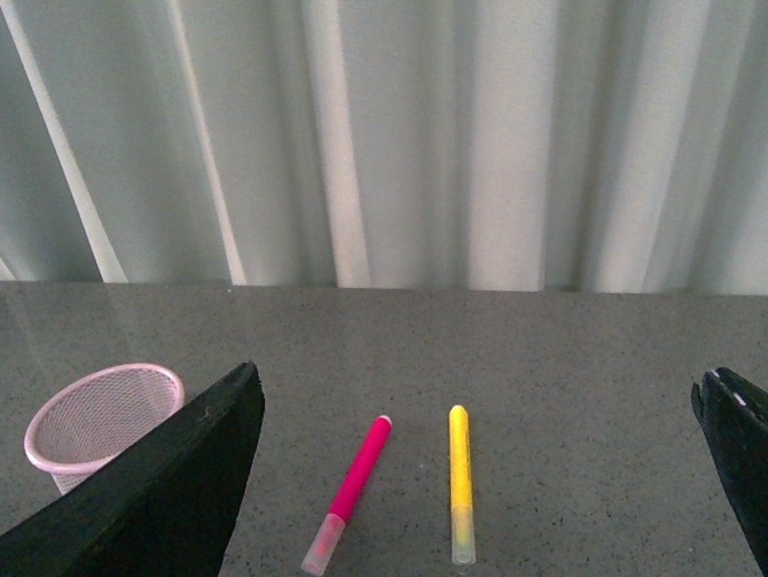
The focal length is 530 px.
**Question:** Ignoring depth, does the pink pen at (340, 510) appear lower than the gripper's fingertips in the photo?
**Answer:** Yes

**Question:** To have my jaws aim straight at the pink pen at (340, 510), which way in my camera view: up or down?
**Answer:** Down

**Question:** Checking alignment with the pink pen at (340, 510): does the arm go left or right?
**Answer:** Left

